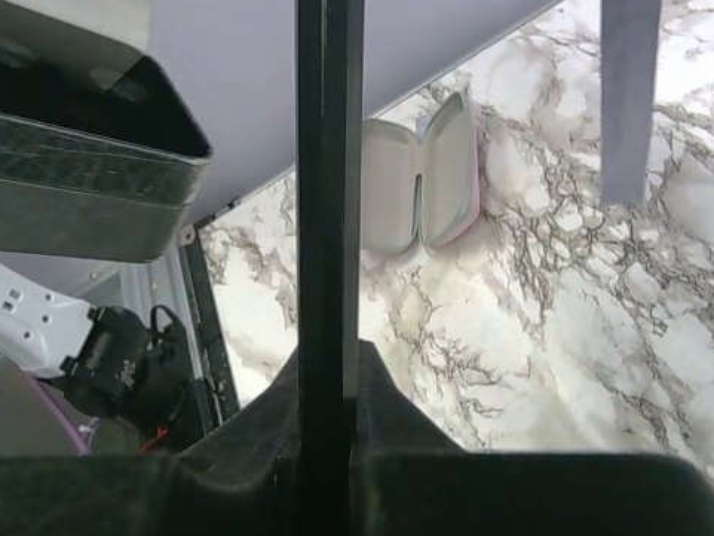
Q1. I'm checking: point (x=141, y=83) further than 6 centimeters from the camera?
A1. yep

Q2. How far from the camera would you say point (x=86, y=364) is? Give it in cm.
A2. 48.9 centimeters

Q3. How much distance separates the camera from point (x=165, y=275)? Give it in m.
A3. 0.746 meters

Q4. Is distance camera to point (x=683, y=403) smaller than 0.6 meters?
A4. yep

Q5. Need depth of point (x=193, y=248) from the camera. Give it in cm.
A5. 75.4 centimeters

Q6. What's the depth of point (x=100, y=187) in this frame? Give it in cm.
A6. 8.4 centimeters

